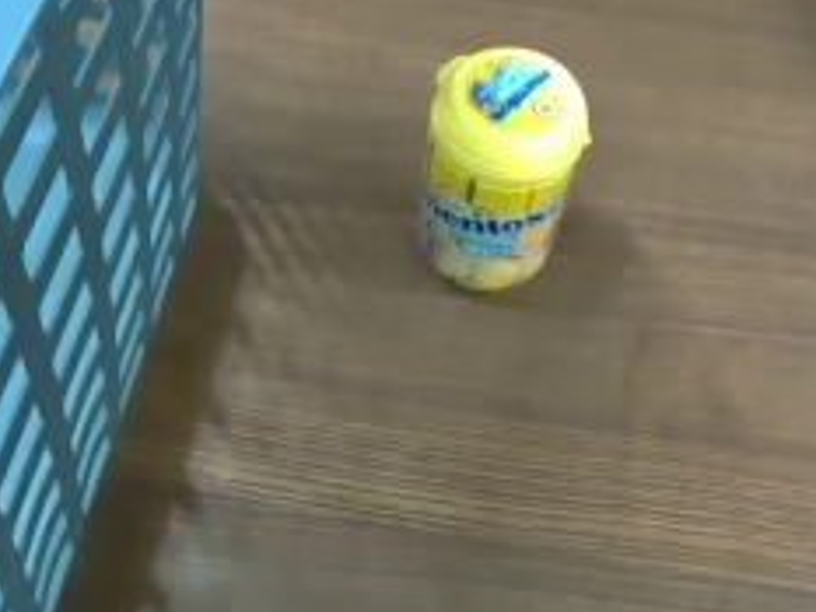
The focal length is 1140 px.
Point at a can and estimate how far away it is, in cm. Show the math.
Position in the image: (506, 141)
Edge pixels: (429, 163), (569, 175)
Apparent size = √((569 − 429)² + (175 − 163)²) = 141 px
Physical size ≈ 5.1 cm
Depth = focal length × physical size / apparent size = 1140 × 5.1 / 141 = 41.2 cm
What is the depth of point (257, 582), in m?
0.40
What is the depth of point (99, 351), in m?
0.32
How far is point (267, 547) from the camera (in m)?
0.40
